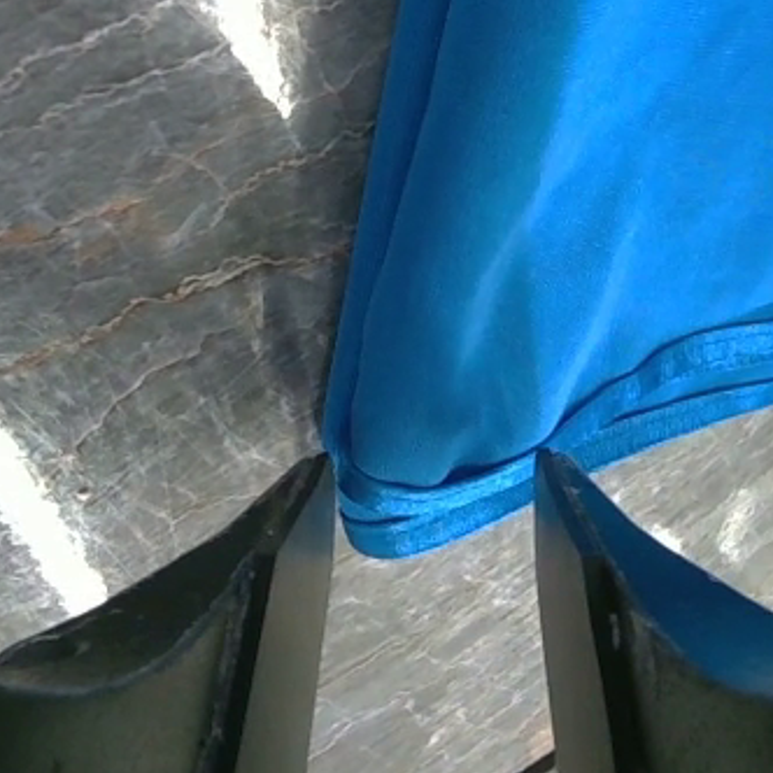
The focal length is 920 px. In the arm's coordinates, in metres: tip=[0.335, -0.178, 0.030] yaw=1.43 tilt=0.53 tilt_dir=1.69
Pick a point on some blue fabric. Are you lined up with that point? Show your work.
Blue fabric: pixel (762, 80)
Where the gripper would land: (395, 423)
Error right in the image ~ 0.083 m
Error up in the image ~ 0.038 m
Image right, in the arm's axes = (cos(yaw), sin(yaw)) = (cos(1.43), sin(1.43)) = (0.140, 0.990)
Image up, in the arm's axes = (-sin(yaw), cos(yaw)) = (-0.990, 0.140)
Move = error right * image right + error up * image up = 0.083 * (0.140, 0.990) + 0.038 * (-0.990, 0.140) = (-0.026, 0.087) m
Goal = tip + move = (0.335, -0.178) + (-0.026, 0.087) = (0.309, -0.091) m
Length of the move = sqrt((-0.026)**2 + 0.087**2) = 0.091 m
Lined up (within 0.02 m)? 0.091 >= 0.02, so no
